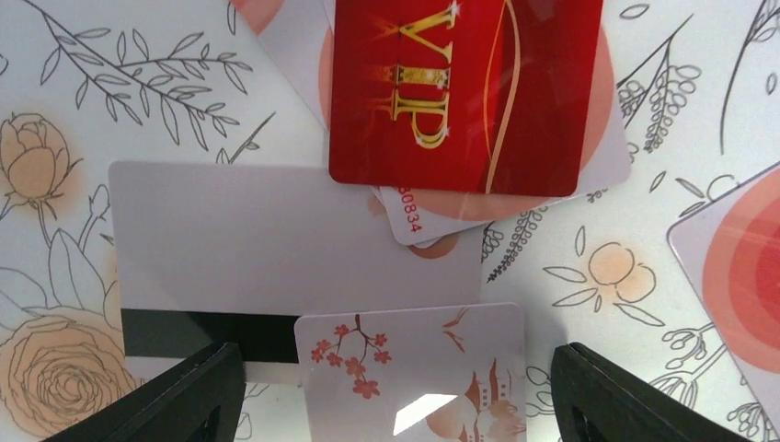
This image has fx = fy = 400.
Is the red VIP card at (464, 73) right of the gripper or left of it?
Right.
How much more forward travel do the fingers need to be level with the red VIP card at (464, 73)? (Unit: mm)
16 millimeters in the pointing direction.
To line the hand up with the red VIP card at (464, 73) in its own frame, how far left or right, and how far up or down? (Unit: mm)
The gripper should go 13 millimeters right and 64 millimeters up.
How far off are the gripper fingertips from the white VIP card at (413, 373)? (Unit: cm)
0.5 centimeters in a straight line.
